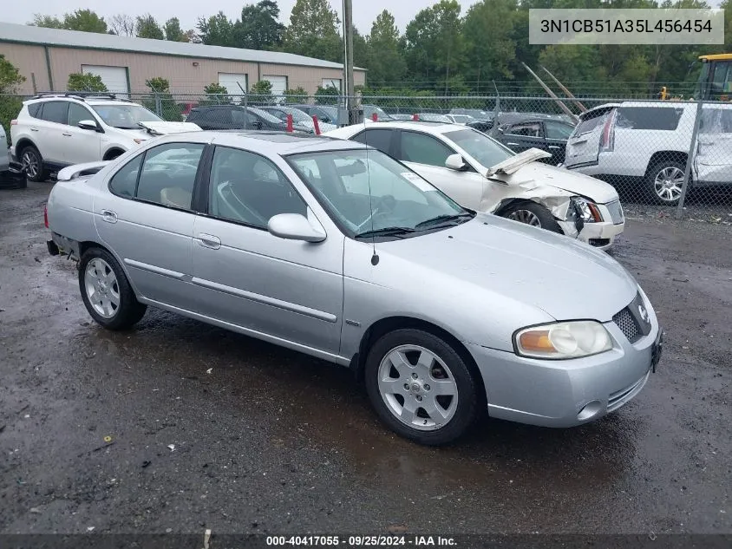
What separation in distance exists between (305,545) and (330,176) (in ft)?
7.80

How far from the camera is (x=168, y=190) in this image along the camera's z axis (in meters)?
4.56

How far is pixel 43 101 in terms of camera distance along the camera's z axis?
1265cm

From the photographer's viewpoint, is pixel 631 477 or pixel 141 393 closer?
pixel 631 477

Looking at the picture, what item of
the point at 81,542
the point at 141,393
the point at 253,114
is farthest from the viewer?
the point at 253,114

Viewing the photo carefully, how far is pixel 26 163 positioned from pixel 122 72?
74.3 feet

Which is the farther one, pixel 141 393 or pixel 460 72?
pixel 460 72

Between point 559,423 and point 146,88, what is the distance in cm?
3492

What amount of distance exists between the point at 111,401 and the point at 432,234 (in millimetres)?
2323

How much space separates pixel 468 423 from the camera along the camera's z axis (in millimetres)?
3327

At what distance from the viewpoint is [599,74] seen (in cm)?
4173

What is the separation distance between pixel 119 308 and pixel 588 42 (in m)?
42.7

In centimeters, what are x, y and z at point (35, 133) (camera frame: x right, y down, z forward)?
(-672, -288, 1257)

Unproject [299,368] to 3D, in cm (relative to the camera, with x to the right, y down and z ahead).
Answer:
(-48, 68, 451)

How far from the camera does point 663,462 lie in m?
3.41

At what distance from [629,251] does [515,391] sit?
230 inches

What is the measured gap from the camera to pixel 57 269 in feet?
23.0

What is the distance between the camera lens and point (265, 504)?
9.81ft

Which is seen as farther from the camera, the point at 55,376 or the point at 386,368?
the point at 55,376

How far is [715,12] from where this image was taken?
91.1ft

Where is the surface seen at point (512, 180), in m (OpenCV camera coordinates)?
(1.74, -1.12, 7.37)

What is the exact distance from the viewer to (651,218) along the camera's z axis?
34.5 ft

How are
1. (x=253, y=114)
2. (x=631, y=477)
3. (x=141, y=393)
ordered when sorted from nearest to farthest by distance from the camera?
(x=631, y=477)
(x=141, y=393)
(x=253, y=114)
